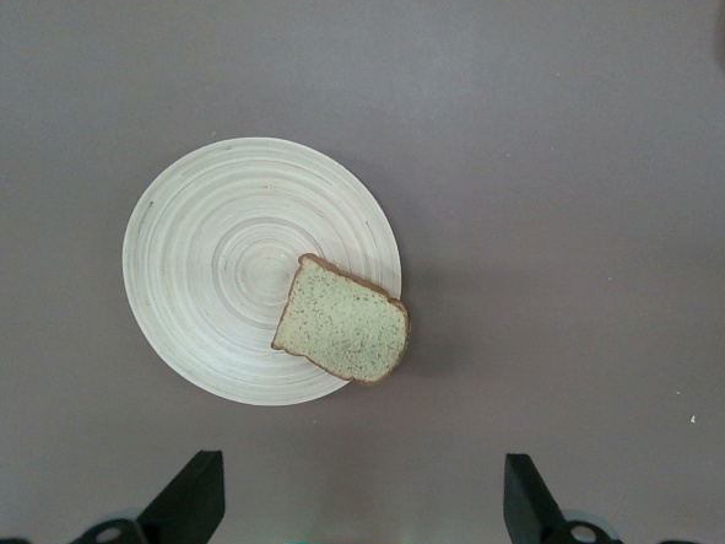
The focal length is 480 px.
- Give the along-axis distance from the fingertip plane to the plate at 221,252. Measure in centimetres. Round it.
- Along the tool axis, the plate at 221,252 sits beyond the tool tip by 37 centimetres.
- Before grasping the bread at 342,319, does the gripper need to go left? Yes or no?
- yes
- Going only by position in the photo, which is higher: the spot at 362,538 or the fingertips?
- The fingertips are higher in the photo.
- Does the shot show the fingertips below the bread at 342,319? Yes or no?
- Yes.
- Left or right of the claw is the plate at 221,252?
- In the photo, the plate at 221,252 is found to the left of the gripper.
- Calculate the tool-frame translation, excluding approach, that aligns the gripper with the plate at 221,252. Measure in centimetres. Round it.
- The sideways and vertical offset from the gripper's axis to the plate at 221,252 is 19 centimetres left and 6 centimetres up.
